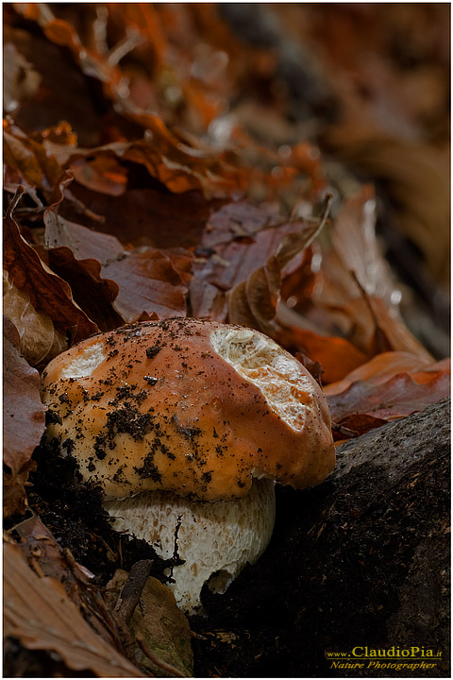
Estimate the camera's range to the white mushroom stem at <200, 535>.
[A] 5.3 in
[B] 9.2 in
B
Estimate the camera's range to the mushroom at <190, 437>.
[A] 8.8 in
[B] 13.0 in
A
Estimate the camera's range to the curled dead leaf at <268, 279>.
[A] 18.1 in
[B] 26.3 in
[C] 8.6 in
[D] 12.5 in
D
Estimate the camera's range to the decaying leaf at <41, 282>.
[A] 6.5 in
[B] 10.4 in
B
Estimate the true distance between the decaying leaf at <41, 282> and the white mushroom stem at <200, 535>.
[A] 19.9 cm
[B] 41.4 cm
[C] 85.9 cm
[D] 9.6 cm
D
